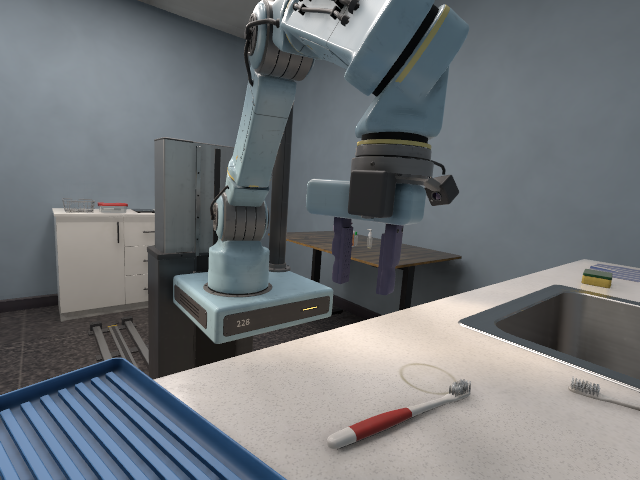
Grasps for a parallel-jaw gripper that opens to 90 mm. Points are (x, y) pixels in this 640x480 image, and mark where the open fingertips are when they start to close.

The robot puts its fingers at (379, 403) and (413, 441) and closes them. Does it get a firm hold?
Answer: Yes

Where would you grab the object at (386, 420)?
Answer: [[397, 406], [420, 425]]

